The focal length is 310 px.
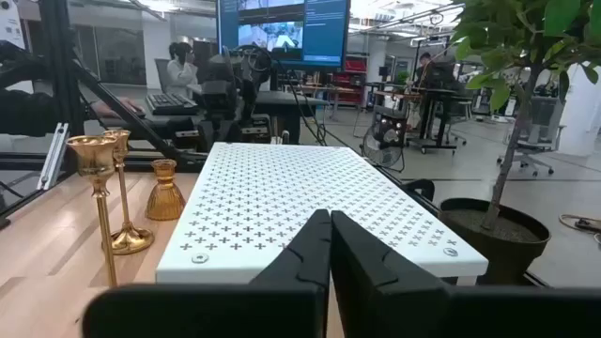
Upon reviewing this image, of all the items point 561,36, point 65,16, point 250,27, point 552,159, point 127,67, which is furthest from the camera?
point 552,159

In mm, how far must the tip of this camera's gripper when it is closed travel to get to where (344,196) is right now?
196

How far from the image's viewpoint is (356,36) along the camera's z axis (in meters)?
5.023

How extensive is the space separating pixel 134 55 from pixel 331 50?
4.117m

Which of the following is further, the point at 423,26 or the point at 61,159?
the point at 423,26

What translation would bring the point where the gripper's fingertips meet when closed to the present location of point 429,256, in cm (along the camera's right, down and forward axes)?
(7.8, 4.1, 10.1)

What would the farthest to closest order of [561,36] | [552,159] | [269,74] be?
[552,159]
[269,74]
[561,36]

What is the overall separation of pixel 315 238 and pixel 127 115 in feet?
2.376

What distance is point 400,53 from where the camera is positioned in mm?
4890

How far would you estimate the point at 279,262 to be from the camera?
0.217ft

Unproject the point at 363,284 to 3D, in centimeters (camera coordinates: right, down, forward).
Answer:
(1.3, 2.4, 6.4)

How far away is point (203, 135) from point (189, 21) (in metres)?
4.204

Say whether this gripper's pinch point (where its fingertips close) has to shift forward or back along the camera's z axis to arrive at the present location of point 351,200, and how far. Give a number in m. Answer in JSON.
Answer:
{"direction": "forward", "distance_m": 0.183}

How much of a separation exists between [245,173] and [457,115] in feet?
16.332

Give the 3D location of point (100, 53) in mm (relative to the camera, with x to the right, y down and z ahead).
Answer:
(-2721, -1581, 4065)

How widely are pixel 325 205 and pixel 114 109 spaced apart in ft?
1.964

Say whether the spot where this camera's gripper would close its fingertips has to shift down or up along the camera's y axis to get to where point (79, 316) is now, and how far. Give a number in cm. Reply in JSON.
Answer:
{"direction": "down", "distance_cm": 12.8}

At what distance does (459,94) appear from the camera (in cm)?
441.6

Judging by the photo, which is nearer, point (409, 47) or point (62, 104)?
point (62, 104)

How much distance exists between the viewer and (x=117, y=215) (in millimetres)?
503

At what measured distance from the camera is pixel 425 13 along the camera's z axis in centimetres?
444.2

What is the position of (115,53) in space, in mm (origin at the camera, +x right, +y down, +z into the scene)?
(-2523, -1604, 4096)

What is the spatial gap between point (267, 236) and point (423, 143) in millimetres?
5003

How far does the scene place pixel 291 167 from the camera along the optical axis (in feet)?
1.244

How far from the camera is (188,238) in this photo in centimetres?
20.7

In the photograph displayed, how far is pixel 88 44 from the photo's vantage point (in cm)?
400.7
